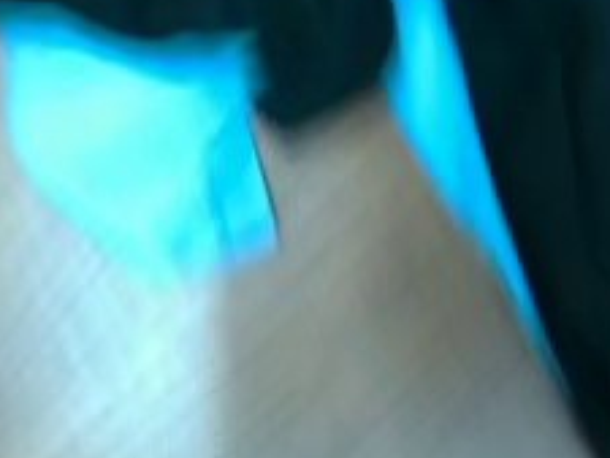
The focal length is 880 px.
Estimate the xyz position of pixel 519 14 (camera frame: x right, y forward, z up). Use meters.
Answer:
(0.060, 0.285, 0.062)

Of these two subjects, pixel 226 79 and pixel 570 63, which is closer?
pixel 226 79

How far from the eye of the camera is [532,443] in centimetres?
29.0

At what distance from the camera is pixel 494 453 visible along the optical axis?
28.9 centimetres

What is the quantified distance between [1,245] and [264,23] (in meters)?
0.11

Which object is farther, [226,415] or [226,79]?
[226,415]

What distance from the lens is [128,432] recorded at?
28.4cm

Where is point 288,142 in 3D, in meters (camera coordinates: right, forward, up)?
(-0.006, 0.284, 0.027)

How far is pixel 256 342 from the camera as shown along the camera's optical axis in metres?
0.28

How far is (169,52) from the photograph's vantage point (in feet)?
0.84

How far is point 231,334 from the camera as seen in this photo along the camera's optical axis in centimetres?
28.5

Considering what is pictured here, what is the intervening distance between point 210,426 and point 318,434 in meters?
0.04

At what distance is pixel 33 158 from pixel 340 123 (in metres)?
0.10

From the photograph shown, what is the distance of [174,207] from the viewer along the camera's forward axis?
263 millimetres

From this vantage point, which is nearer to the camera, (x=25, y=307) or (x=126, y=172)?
(x=126, y=172)

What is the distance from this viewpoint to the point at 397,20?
28.3 cm

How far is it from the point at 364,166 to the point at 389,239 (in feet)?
0.08

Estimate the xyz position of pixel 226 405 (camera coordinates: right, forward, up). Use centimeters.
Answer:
(-2.6, 28.5, -5.7)

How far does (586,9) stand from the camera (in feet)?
0.94

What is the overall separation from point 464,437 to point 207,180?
0.12 meters
